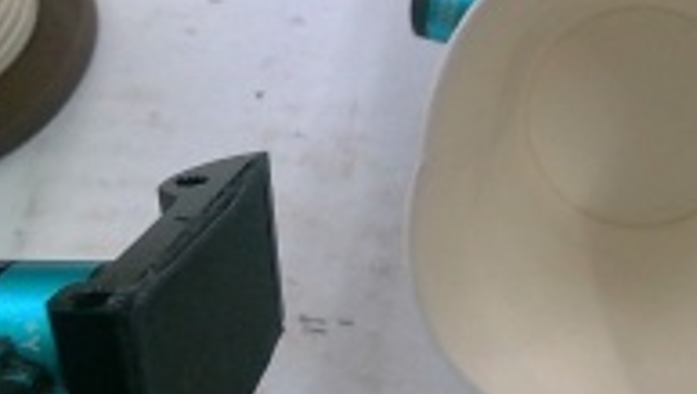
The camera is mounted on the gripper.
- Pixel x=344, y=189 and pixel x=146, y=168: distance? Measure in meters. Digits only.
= 0.066
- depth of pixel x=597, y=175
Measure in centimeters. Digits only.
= 13.3
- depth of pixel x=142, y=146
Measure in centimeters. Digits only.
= 27.2
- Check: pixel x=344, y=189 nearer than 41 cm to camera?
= Yes
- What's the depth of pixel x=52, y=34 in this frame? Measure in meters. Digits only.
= 0.284
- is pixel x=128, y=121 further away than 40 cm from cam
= No
